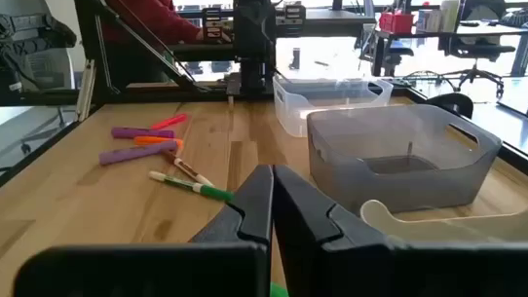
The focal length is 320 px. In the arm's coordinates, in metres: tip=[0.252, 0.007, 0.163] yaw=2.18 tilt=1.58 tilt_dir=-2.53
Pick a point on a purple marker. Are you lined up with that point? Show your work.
Purple marker: at (116, 156)
Where the gripper would land, going straight down: below the image
Error right in the image ≈ -0.218 m
Error up in the image ≈ 0.343 m
Image right, in the arm's axes = (cos(yaw), sin(yaw)) = (cos(2.18), sin(2.18)) = (-0.572, 0.820)
Image up, in the arm's axes = (-sin(yaw), cos(yaw)) = (-0.820, -0.572)
Move = error right × image right + error up × image up = -0.218 × (-0.572, 0.820) + 0.343 × (-0.820, -0.572) = (-0.157, -0.375) m
Goal = tip + move = (0.252, 0.007) + (-0.157, -0.375) = (0.095, -0.368) m
Distance to move = √((-0.157)² + (-0.375)²) = 0.407 m
Lined up (within 0.02 m)? 0.407 ≥ 0.02, so no
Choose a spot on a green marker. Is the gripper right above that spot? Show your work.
Green marker: at (205, 190)
Where the gripper would land, going straight down: below the image
Error right in the image ≈ -0.071 m
Error up in the image ≈ 0.262 m
Image right, in the arm's axes = (cos(yaw), sin(yaw)) = (cos(2.18), sin(2.18)) = (-0.572, 0.820)
Image up, in the arm's axes = (-sin(yaw), cos(yaw)) = (-0.820, -0.572)
Move = error right × image right + error up × image up = -0.071 × (-0.572, 0.820) + 0.262 × (-0.820, -0.572) = (-0.174, -0.208) m
Goal = tip + move = (0.252, 0.007) + (-0.174, -0.208) = (0.078, -0.201) m
Distance to move = √((-0.174)² + (-0.208)²) = 0.271 m
Lined up (within 0.02 m)? 0.271 ≥ 0.02, so no
